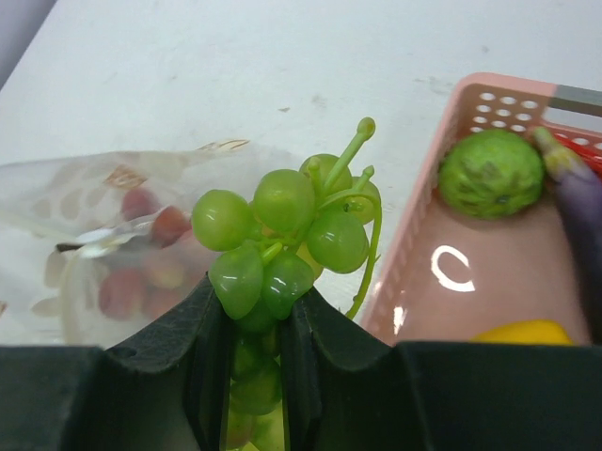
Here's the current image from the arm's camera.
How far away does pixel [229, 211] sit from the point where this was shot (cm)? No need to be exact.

Estimated at 12 cm.

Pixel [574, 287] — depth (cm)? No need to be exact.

It's 34 cm away.

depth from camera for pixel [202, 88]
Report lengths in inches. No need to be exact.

It's roughly 19 in from the lens.

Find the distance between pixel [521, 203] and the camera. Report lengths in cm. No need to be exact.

About 32 cm from the camera.

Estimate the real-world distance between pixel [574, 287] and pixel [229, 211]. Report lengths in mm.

Around 322 mm, point to point.

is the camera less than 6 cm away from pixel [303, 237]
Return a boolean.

false

